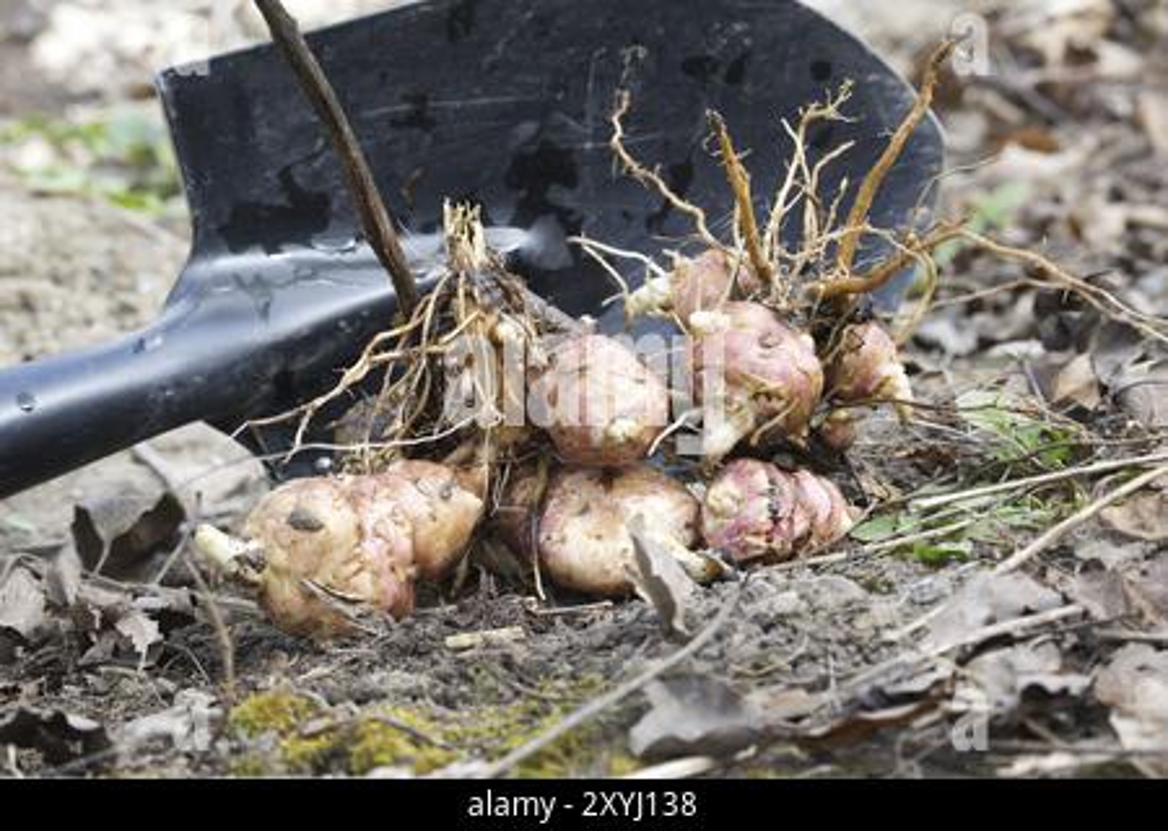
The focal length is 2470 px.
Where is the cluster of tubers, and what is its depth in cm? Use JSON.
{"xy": [595, 421], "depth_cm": 84.1}
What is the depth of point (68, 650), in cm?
87.3
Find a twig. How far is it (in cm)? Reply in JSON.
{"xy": [613, 694], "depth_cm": 72.9}
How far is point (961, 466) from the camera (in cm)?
91.4
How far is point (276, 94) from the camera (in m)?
1.02
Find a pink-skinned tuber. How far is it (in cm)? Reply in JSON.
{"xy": [351, 544], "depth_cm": 82.4}
